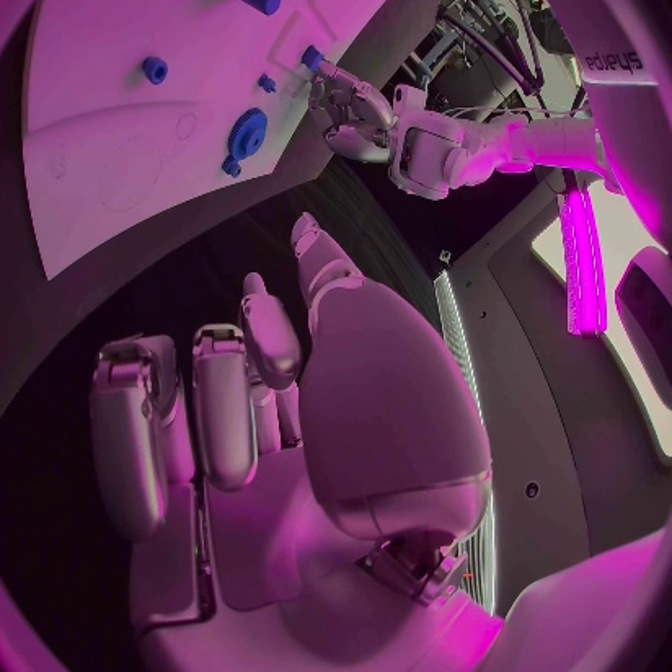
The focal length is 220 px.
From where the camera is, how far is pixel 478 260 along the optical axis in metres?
2.393

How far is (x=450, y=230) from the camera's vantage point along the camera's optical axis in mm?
2539

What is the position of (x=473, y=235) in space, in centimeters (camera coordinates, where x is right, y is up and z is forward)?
(187.5, 103.8, 253.3)

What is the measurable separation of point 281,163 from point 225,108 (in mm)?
264

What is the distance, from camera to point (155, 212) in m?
0.176

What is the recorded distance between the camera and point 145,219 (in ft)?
0.568

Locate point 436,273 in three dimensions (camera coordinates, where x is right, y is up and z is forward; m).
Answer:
(1.384, 0.668, 2.815)

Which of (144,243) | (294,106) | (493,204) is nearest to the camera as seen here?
(144,243)

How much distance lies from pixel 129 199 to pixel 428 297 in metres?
2.572

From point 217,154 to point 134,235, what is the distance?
4.99 inches

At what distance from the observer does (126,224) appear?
145 mm

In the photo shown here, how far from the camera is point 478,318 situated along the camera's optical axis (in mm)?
2042

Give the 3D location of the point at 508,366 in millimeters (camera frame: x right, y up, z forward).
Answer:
(1485, -229, 1585)

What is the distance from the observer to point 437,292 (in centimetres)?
265.3

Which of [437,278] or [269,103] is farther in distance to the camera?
[437,278]

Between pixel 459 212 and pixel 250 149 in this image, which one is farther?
pixel 459 212

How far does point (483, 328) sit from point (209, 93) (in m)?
2.420

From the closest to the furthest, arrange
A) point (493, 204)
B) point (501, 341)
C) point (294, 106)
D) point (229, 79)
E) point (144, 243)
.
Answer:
point (229, 79)
point (144, 243)
point (294, 106)
point (501, 341)
point (493, 204)

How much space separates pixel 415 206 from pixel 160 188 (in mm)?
2793

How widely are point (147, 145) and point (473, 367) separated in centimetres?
227.3

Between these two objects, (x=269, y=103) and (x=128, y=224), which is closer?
(x=128, y=224)

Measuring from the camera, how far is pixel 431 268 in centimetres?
278.7

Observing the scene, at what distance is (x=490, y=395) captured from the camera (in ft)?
5.229
